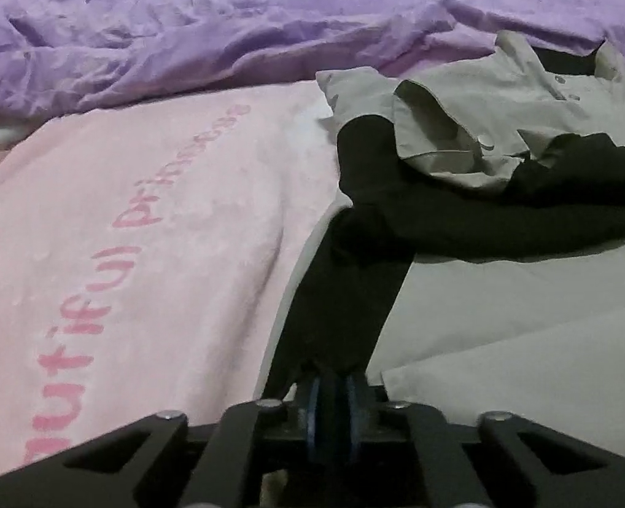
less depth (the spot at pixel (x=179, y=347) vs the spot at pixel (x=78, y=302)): The spot at pixel (x=179, y=347)
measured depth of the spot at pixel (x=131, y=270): 25.1 cm
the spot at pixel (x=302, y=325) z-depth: 18.0 cm
